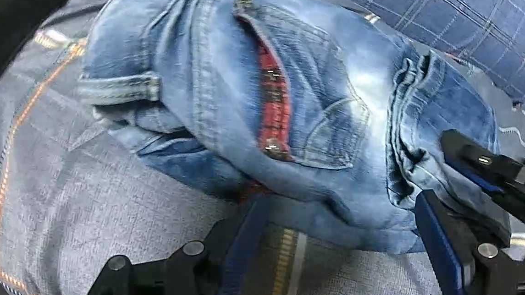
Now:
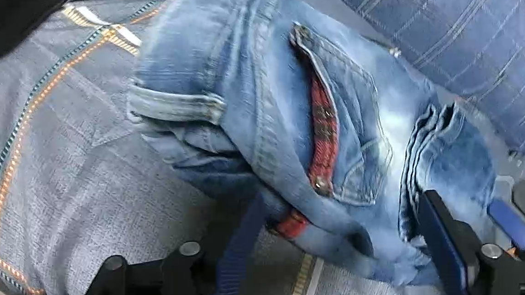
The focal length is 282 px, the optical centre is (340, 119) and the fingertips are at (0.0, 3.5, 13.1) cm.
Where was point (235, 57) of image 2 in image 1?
[168, 35]
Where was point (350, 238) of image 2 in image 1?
[328, 206]
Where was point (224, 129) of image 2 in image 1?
[165, 104]
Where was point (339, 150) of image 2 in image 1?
[295, 112]
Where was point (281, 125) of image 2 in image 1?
[222, 92]
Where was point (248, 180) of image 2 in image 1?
[207, 157]
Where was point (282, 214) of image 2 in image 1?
[241, 185]
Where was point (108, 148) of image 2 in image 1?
[81, 150]
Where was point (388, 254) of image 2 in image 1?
[374, 220]
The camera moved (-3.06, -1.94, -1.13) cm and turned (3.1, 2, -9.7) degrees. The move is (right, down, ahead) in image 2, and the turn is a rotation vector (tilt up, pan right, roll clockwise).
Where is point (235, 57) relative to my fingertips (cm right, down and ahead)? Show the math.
Match in image 1: (168, 35)
Lens distortion: too large to triangulate
Depth ≈ 13.1 cm
Right of the camera ≈ -5.2 cm
Down from the camera ≈ -3.1 cm
Offset = (right, down, depth) - fingertips = (-5.2, -3.1, 13.1) - (0.0, 3.5, 13.1) = (-5.2, -6.6, 0.0) cm
If I closed now, would that point be between the fingertips? no
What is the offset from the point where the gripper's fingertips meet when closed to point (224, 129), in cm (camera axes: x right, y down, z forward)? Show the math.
Match in image 1: (165, 104)
Lens distortion: too large to triangulate
Depth ≈ 12.5 cm
Right of the camera ≈ -5.5 cm
Down from the camera ≈ 0.5 cm
Offset = (right, down, depth) - fingertips = (-5.5, 0.5, 12.5) - (0.0, 3.5, 13.1) = (-5.5, -3.0, -0.6) cm
If I closed now, would that point be between the fingertips? no
